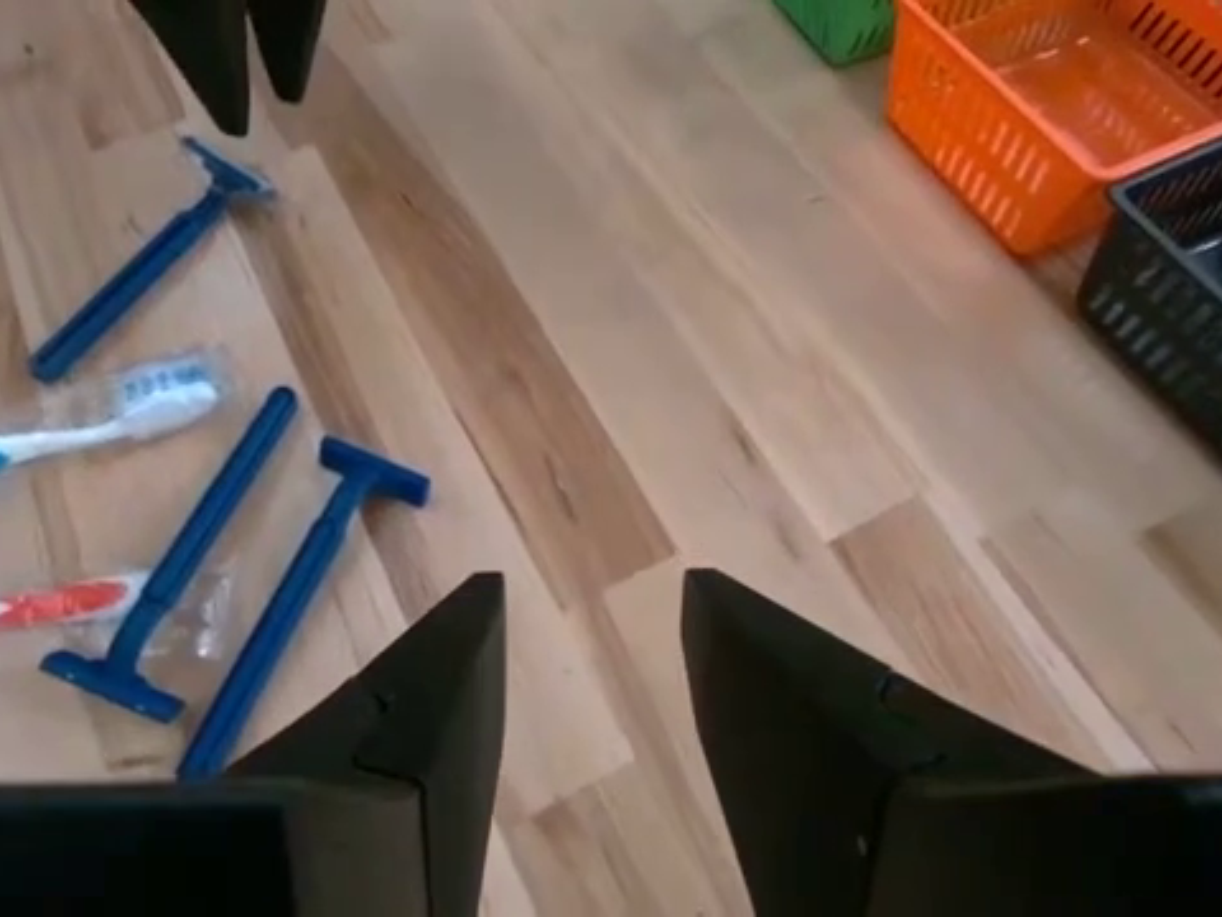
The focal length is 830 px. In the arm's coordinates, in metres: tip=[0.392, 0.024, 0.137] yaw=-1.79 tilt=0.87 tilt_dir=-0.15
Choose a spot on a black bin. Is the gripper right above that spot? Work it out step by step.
Black bin: pixel (1215, 217)
Where the gripper would land: (604, 766)
Gap right in the picture ≈ 0.236 m
Gap up in the picture ≈ 0.192 m
Picture right, in the arm's axes = (cos(yaw), sin(yaw)) = (cos(-1.79), sin(-1.79)) = (-0.217, -0.976)
Picture up, in the arm's axes = (-sin(yaw), cos(yaw)) = (0.976, -0.217)
Move = gap right × picture right + gap up × picture up = 0.236 × (-0.217, -0.976) + 0.192 × (0.976, -0.217) = (0.136, -0.272) m
Goal = tip + move = (0.392, 0.024) + (0.136, -0.272) = (0.528, -0.248) m
Length of the move = √(0.136² + (-0.272)²) = 0.304 m
Lined up (within 0.02 m)? 0.304 ≥ 0.02, so no
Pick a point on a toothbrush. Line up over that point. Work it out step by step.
Toothbrush: pixel (169, 393)
Where the gripper would land: (604, 766)
Gap right in the picture ≈ -0.147 m
Gap up in the picture ≈ 0.120 m
Picture right, in the arm's axes = (cos(yaw), sin(yaw)) = (cos(-1.79), sin(-1.79)) = (-0.217, -0.976)
Picture up, in the arm's axes = (-sin(yaw), cos(yaw)) = (0.976, -0.217)
Move = gap right × picture right + gap up × picture up = -0.147 × (-0.217, -0.976) + 0.120 × (0.976, -0.217) = (0.149, 0.117) m
Goal = tip + move = (0.392, 0.024) + (0.149, 0.117) = (0.541, 0.141) m
Length of the move = √(0.149² + 0.117²) = 0.189 m
Lined up to begin with (within 0.02 m)? 0.189 ≥ 0.02, so no
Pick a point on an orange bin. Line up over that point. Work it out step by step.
Orange bin: pixel (1057, 92)
Where the gripper would land: (604, 766)
Gap right in the picture ≈ 0.209 m
Gap up in the picture ≈ 0.278 m
Picture right, in the arm's axes = (cos(yaw), sin(yaw)) = (cos(-1.79), sin(-1.79)) = (-0.217, -0.976)
Picture up, in the arm's axes = (-sin(yaw), cos(yaw)) = (0.976, -0.217)
Move = gap right × picture right + gap up × picture up = 0.209 × (-0.217, -0.976) + 0.278 × (0.976, -0.217) = (0.226, -0.264) m
Goal = tip + move = (0.392, 0.024) + (0.226, -0.264) = (0.618, -0.240) m
Length of the move = √(0.226² + (-0.264)²) = 0.348 m
Lined up to begin with (within 0.02 m)? 0.348 ≥ 0.02, so no
